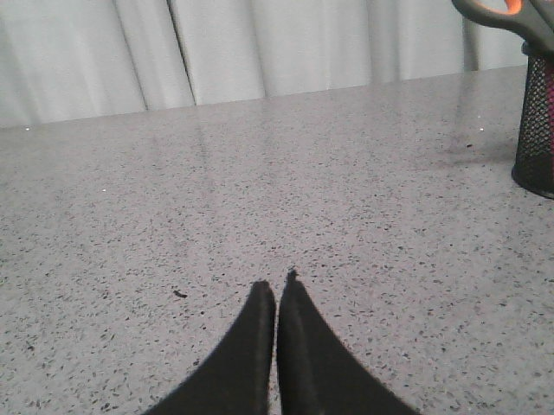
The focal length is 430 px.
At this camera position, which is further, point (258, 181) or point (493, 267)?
point (258, 181)

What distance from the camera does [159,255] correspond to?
0.934 ft

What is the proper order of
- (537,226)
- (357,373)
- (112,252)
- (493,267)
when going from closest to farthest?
(357,373)
(493,267)
(537,226)
(112,252)

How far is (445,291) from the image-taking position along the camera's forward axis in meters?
0.22

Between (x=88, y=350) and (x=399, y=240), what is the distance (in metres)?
0.18

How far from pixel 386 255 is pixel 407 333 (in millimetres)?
61

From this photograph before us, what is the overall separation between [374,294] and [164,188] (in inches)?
8.82

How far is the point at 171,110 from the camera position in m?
0.61

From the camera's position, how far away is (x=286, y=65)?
24.37 inches

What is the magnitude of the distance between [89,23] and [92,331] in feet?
1.53

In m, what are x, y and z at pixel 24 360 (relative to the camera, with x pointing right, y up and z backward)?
(-0.127, -0.085, -0.216)

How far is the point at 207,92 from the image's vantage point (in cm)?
61.3

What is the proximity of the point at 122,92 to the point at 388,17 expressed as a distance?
0.39 m

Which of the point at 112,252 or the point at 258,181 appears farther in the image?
the point at 258,181

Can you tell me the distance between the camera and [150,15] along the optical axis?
56.6 cm

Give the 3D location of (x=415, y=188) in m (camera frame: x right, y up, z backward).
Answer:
(0.104, 0.001, -0.325)

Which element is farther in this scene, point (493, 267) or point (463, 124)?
point (463, 124)

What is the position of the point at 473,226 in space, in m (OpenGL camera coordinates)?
(0.124, -0.023, -0.271)

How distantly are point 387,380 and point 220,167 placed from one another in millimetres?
269

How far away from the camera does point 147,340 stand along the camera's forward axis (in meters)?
0.22

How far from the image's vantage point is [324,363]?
2.96 inches

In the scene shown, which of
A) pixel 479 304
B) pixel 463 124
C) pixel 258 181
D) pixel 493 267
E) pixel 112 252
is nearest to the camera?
pixel 479 304

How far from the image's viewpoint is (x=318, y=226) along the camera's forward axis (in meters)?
0.29
